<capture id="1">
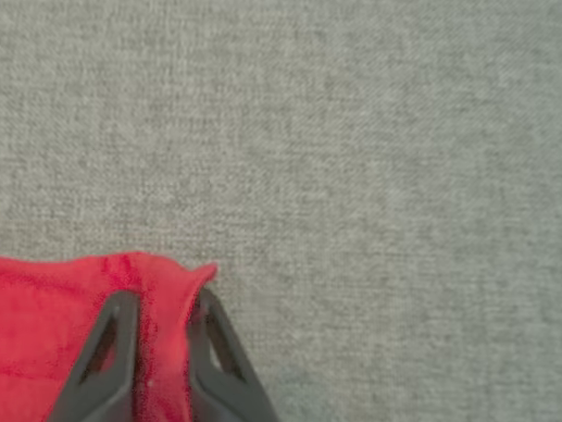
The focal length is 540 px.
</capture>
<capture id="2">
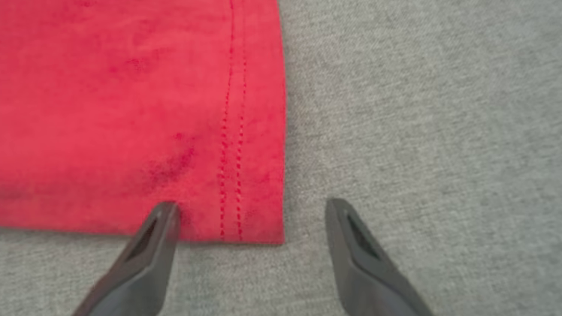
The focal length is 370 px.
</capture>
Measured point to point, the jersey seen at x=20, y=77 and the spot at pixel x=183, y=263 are 98 mm apart.
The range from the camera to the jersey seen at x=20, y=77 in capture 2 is 133 mm.
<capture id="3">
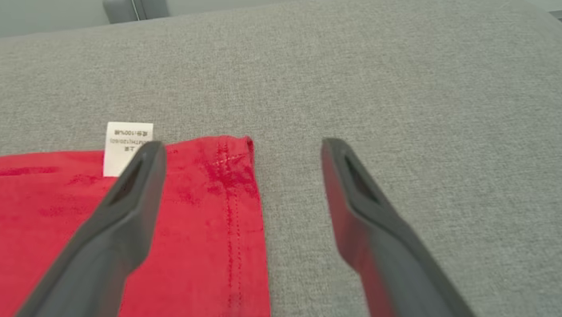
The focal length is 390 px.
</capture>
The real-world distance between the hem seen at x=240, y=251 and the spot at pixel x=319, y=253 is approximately 38 mm.
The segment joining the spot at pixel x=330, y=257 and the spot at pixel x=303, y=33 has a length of 186 mm.
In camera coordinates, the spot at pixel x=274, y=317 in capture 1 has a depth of 103 mm.
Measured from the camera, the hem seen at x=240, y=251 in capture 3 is 195 mm away.
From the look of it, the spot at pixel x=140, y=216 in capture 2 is 112 mm from the camera.
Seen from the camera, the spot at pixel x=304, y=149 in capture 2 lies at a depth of 120 mm.
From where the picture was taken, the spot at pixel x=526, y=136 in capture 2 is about 116 mm away.
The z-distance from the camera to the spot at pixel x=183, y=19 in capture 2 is 137 mm.
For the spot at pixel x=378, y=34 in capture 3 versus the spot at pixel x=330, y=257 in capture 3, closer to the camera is the spot at pixel x=330, y=257 in capture 3.
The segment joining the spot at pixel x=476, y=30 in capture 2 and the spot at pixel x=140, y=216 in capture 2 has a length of 126 mm.
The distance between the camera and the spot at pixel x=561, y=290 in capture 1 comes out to 122 mm.
